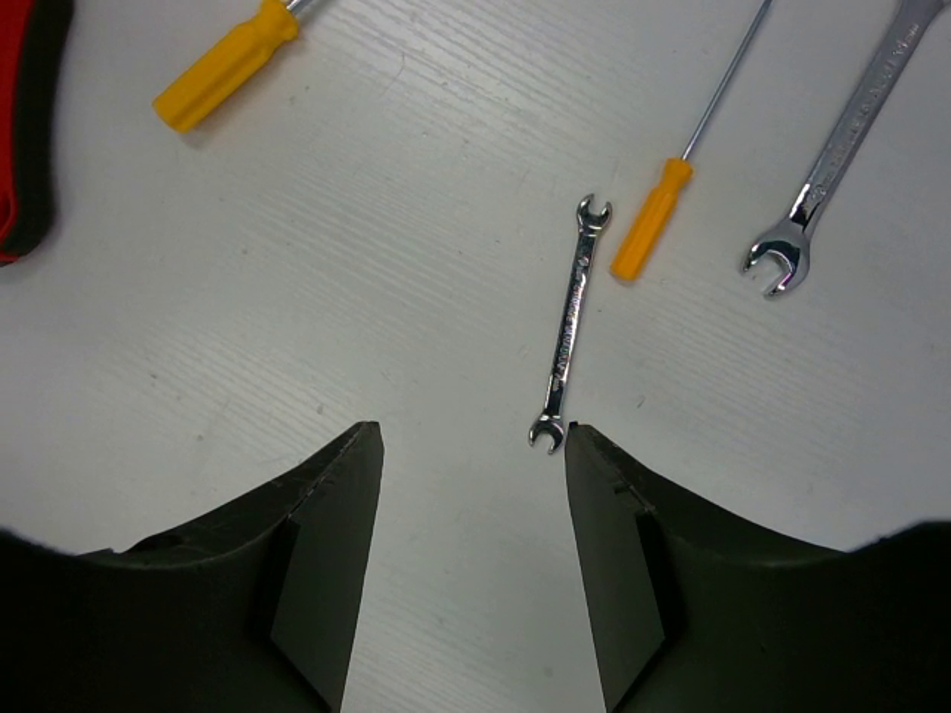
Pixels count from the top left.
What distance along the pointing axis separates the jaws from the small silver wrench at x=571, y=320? Approx. 88 mm.
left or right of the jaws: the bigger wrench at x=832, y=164 Right.
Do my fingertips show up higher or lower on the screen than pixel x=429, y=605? Higher.
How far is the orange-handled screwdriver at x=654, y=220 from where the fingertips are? Approx. 128 mm.
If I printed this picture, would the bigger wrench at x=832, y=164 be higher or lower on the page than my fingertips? Higher.
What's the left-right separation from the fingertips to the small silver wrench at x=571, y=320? Right 41 mm.
